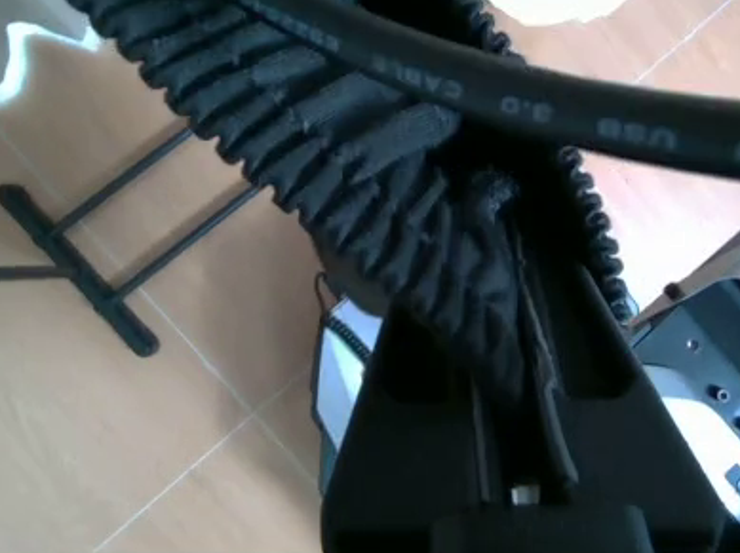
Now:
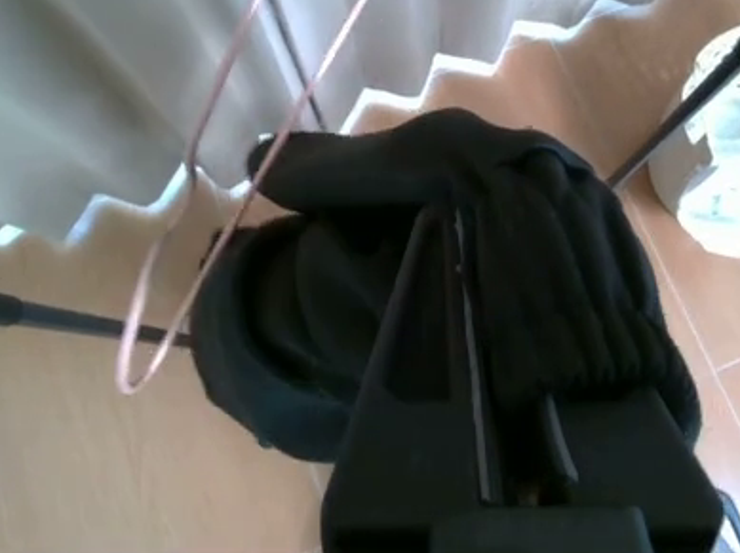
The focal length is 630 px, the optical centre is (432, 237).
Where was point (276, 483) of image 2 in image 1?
[170, 386]
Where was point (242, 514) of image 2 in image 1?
[146, 425]
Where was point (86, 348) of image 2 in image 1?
out of view
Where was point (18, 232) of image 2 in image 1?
out of view
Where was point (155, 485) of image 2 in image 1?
[41, 432]
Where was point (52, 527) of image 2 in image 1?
out of view
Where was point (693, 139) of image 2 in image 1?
out of view
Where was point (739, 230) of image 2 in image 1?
out of view
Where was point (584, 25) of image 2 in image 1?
out of view
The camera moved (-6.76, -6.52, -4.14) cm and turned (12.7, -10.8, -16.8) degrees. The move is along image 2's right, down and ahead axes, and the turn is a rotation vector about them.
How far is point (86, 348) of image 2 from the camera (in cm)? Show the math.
Same point in image 1: out of view, so can't triangulate
Depth ≈ 128.7 cm
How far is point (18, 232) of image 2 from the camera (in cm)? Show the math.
Same point in image 1: out of view, so can't triangulate
Depth ≈ 133.2 cm
